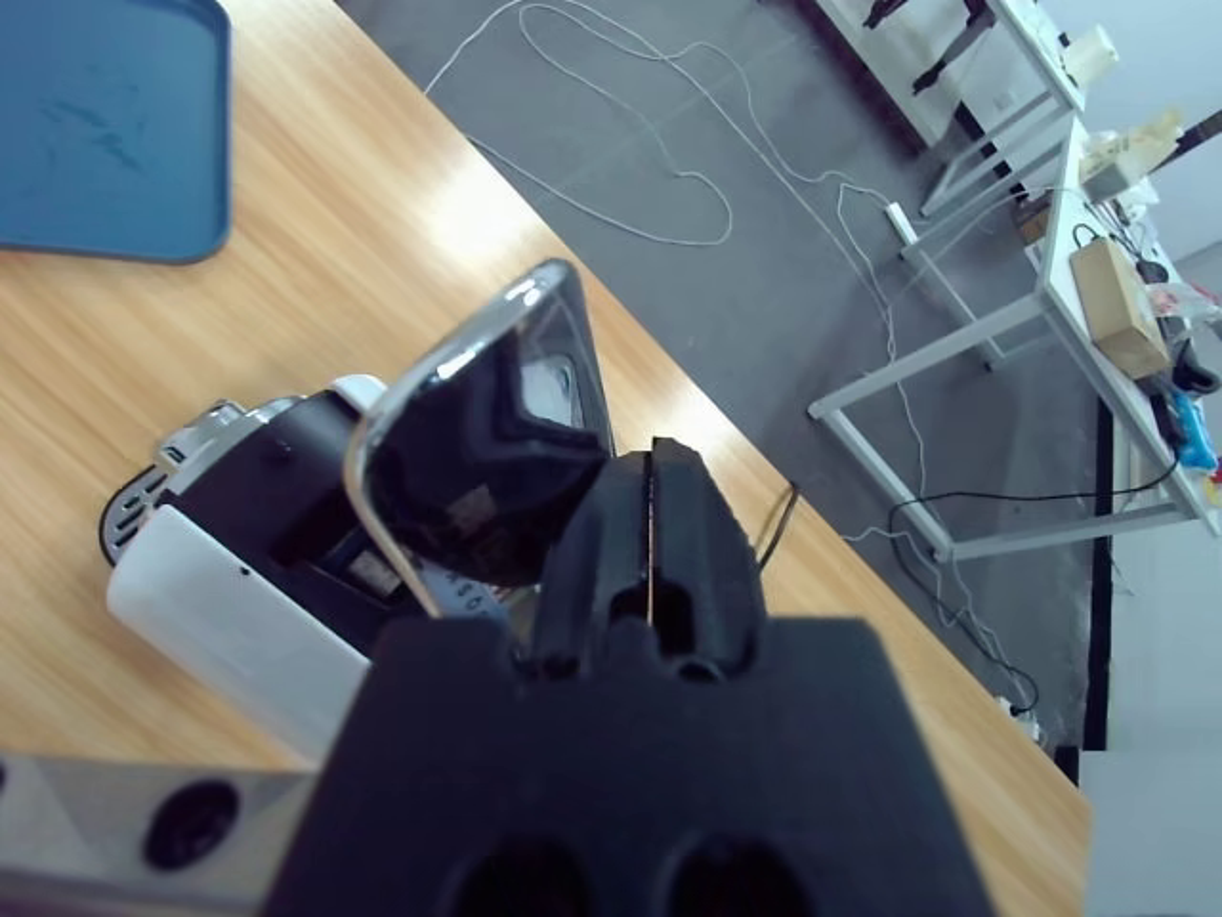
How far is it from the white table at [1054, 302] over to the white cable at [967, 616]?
1149 millimetres.
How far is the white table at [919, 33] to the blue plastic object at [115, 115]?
4479 millimetres.
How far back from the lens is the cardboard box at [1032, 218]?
3441 millimetres.
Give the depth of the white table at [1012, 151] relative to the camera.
3162 millimetres.
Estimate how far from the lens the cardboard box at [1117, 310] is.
1221 millimetres.
